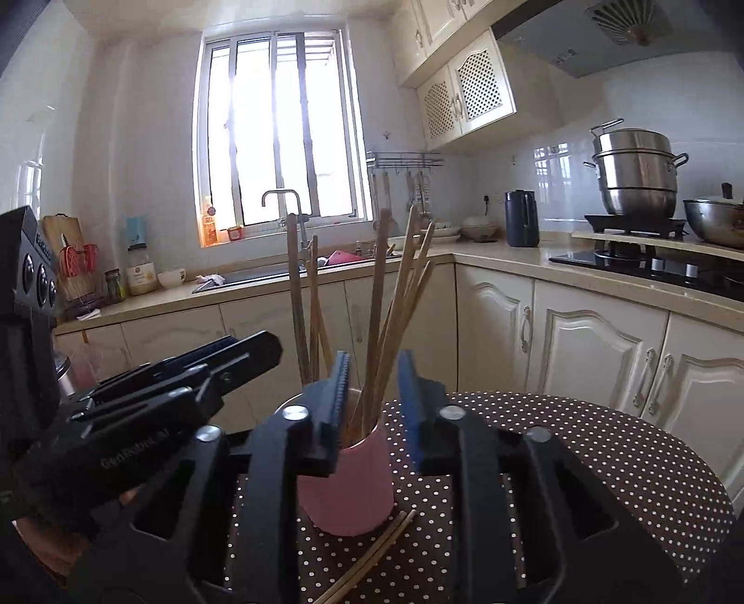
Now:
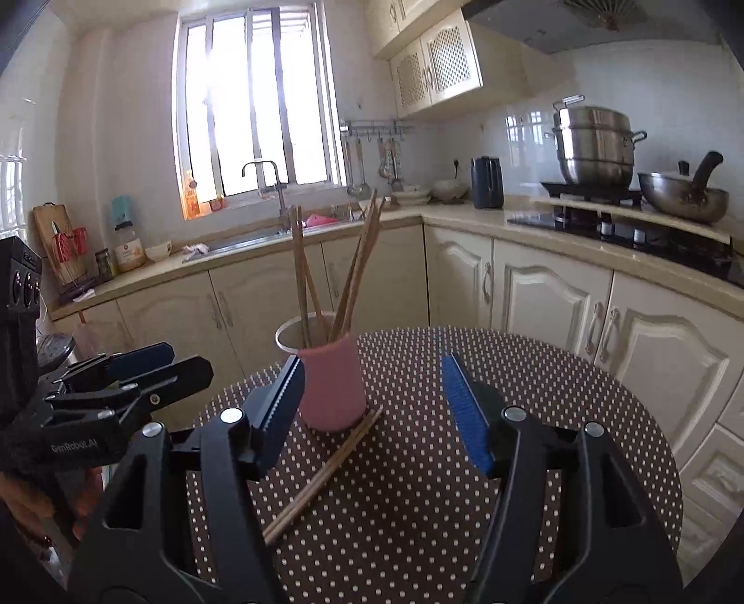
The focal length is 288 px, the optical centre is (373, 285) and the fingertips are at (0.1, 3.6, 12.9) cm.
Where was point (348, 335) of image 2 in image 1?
[377, 426]
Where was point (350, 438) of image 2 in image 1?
[371, 551]
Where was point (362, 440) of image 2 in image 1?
[387, 554]
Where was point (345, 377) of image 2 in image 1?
[371, 473]
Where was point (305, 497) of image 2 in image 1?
out of view
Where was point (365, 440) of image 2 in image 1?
[390, 553]
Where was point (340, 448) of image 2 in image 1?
[357, 562]
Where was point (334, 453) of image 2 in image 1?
[349, 569]
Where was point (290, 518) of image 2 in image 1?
out of view
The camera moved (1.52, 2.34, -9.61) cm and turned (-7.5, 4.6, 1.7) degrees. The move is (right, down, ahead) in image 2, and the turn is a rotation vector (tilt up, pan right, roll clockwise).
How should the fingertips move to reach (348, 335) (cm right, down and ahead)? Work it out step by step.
Match in image 1: (377, 426)
Lens distortion: too large to triangulate
Depth ≈ 27.4 cm
Right of the camera ≈ -2.5 cm
Down from the camera ≈ 4.9 cm
Offset = (right, down, depth) − fingertips = (-2.5, 4.9, 27.4) − (0.1, 3.6, 12.9) = (-2.6, 1.3, 14.5) cm
Between the fingers? no
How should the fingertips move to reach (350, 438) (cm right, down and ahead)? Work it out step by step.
Match in image 1: (371, 551)
Lens distortion: too large to triangulate
Depth ≈ 27.0 cm
Right of the camera ≈ -2.4 cm
Down from the camera ≈ 16.1 cm
Offset = (right, down, depth) − fingertips = (-2.4, 16.1, 27.0) − (0.1, 3.6, 12.9) = (-2.5, 12.5, 14.1) cm
Between the fingers? no
